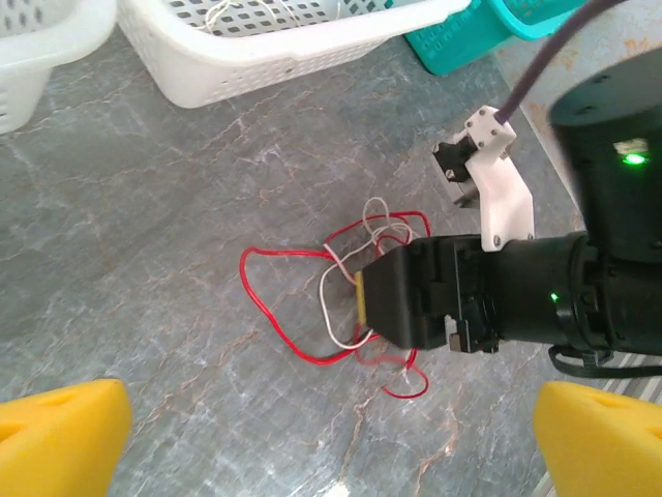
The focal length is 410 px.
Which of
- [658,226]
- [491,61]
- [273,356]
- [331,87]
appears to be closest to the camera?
[658,226]

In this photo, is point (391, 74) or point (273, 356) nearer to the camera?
point (273, 356)

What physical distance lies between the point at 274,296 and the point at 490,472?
8.53 inches

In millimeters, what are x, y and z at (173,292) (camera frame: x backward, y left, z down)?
(-241, 91, 26)

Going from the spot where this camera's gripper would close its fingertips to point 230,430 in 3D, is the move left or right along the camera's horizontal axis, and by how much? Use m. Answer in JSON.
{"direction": "left", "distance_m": 0.056}

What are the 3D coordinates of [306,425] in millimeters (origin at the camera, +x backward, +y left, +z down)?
(-255, 12, 110)

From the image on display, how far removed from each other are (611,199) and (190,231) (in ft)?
0.718

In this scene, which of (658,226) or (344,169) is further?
(344,169)

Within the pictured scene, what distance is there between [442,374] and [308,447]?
12.3cm

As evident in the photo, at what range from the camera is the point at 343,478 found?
0.838 feet

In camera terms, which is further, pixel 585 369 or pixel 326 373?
pixel 326 373

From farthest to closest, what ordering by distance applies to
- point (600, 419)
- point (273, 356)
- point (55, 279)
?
point (273, 356) > point (55, 279) > point (600, 419)

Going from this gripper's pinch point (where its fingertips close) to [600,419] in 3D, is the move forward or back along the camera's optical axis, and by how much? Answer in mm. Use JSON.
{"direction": "back", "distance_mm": 21}

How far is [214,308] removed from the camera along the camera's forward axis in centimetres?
25.0

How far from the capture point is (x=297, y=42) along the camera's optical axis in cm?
20.4

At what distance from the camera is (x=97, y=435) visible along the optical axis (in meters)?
0.084

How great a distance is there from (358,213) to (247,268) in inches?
4.11

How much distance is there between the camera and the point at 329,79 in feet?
1.159

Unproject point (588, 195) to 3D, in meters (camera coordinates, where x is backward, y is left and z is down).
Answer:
(-0.147, -0.095, -0.020)

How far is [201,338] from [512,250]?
7.10 inches

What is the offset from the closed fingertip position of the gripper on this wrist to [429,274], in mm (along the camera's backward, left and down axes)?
(-126, -55, -21)

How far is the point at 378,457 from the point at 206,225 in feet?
0.627

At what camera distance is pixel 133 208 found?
9.64 inches

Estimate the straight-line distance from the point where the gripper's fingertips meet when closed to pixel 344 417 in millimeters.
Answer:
191

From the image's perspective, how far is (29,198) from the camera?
22.0cm

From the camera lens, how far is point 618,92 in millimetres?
138

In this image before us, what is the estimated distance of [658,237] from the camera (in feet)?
0.453
